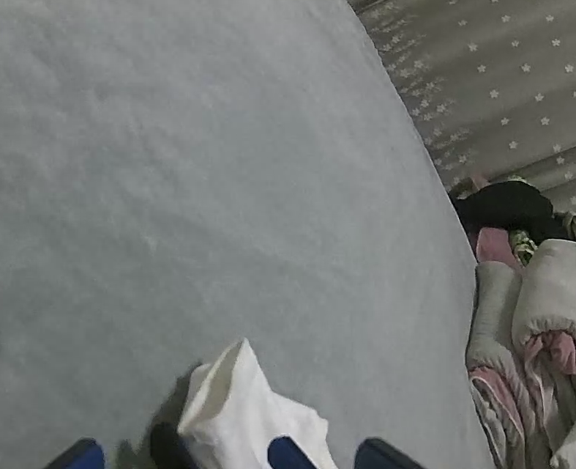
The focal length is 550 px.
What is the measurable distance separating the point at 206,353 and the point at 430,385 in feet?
1.611

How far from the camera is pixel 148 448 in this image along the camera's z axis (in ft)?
0.811

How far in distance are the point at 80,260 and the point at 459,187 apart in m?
2.309

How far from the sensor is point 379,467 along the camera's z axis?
132mm

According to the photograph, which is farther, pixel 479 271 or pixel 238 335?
pixel 479 271

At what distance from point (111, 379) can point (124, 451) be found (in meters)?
0.035

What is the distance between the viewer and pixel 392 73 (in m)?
2.347

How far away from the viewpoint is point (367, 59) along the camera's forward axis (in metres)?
1.176

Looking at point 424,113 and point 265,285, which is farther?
point 424,113

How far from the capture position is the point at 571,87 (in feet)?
7.056

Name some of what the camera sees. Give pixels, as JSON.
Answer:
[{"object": "sleeve", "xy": [241, 404]}]

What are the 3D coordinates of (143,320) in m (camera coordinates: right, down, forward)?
(-0.077, 0.045, 0.281)

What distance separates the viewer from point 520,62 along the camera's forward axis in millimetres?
2176

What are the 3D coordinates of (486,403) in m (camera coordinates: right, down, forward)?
(0.385, 0.308, 0.960)

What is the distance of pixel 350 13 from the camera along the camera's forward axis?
1269 mm

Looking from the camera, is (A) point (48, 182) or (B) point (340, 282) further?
(B) point (340, 282)

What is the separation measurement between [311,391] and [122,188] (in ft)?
0.715

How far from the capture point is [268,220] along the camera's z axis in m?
0.454
